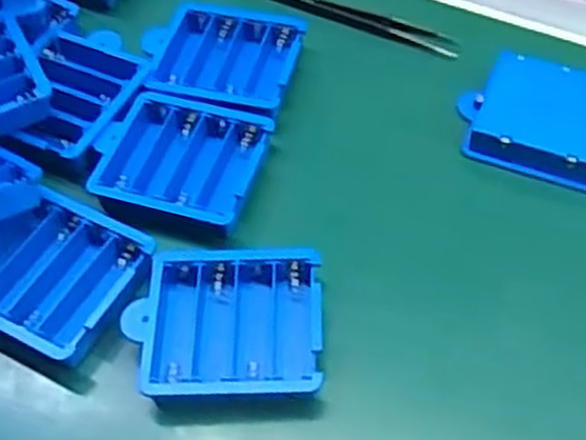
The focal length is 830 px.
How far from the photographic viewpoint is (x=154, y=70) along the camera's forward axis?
1.335 feet

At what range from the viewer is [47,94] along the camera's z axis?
0.374m

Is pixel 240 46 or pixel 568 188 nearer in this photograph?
pixel 568 188

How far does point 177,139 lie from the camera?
0.388 metres

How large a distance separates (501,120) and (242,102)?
0.123m

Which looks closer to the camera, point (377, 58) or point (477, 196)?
point (477, 196)

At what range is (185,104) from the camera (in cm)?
39.8

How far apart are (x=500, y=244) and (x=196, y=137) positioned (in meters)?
0.148

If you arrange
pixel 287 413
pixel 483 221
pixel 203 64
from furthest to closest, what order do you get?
pixel 203 64 > pixel 483 221 > pixel 287 413

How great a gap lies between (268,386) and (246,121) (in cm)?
13.5

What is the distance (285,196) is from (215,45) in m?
0.095

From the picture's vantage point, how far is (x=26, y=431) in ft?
1.066

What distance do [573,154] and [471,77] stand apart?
0.070 metres

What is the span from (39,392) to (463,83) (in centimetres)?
24.3

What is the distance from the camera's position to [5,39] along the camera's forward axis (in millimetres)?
394

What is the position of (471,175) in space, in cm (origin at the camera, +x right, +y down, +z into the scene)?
(8.3, -2.1, 37.9)

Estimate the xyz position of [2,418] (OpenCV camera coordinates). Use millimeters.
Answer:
(-113, 77, 328)

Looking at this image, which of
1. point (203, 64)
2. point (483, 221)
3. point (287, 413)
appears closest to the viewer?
point (287, 413)

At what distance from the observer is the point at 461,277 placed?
353 mm

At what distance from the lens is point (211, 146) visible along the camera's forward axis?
1.265 ft

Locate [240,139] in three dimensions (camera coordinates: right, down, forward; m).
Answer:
(-0.025, -0.038, 0.388)

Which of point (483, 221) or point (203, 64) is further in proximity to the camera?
point (203, 64)

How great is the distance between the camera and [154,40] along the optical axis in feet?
1.376
